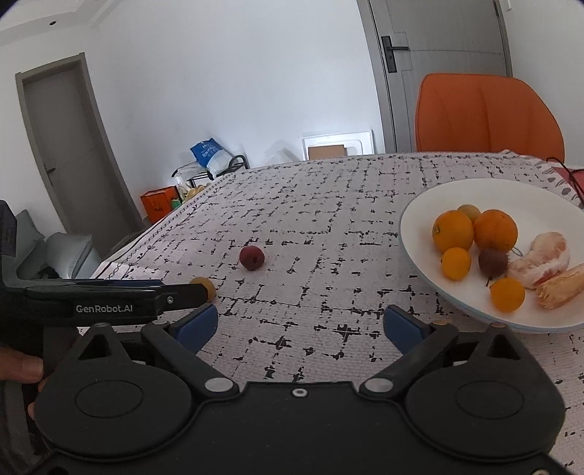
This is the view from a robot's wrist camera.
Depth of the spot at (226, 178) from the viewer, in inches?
It's roughly 23.2 inches from the lens.

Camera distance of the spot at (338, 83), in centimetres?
The camera is 147.7 centimetres from the spot at (338, 83).

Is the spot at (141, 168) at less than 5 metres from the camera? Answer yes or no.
yes

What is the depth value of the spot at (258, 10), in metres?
Depth: 1.298 metres.

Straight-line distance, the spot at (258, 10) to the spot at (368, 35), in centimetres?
Roughly 74.7 centimetres.

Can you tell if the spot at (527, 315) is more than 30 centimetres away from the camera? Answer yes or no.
no

